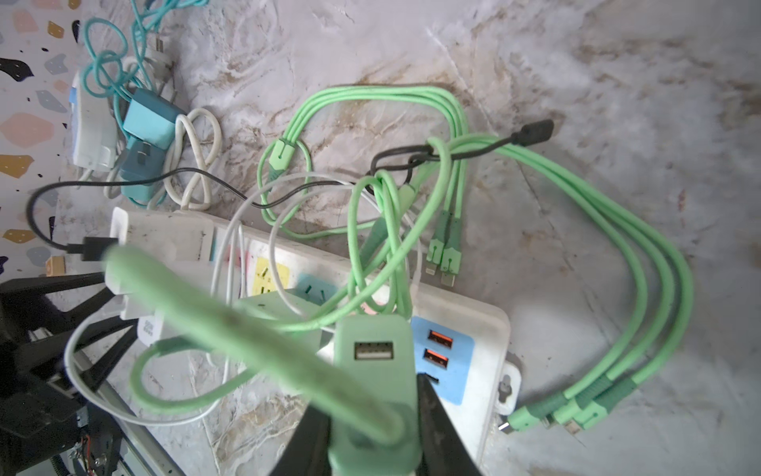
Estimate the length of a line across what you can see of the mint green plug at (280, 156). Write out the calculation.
True span: about 3.6 cm
Edges: (269, 181), (287, 142)
Span in the image = sqrt((287 - 269)^2 + (181 - 142)^2) = 43 px
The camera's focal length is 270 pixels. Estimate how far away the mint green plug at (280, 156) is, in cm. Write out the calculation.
Distance = focal length * true span / span in the image = 270 * 3.6 / 43 = 22.6 cm
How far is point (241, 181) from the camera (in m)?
0.26
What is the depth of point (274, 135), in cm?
24.1
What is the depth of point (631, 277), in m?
0.13
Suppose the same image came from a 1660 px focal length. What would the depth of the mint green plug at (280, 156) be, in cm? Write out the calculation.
Distance = focal length * true span / span in the image = 1660 * 3.6 / 43 = 139.0 cm
